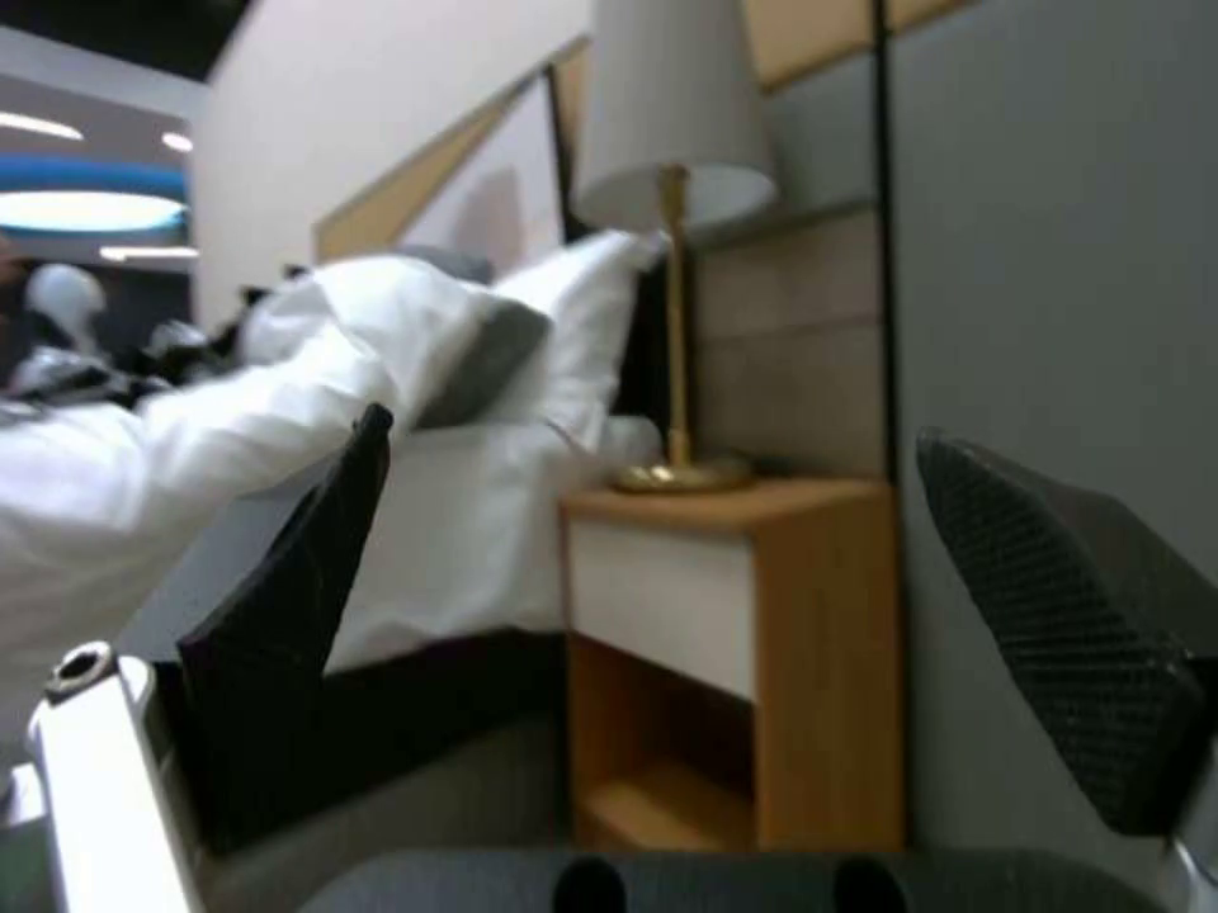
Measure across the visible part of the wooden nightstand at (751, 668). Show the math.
Real size ≈ 48.1 cm
Endpoints: (569, 675), (900, 663)
Size in pixels = √((900 − 569)² + (675 − 663)²) = 331 px
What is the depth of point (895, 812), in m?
0.857
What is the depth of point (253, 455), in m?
0.609
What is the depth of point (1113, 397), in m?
0.700
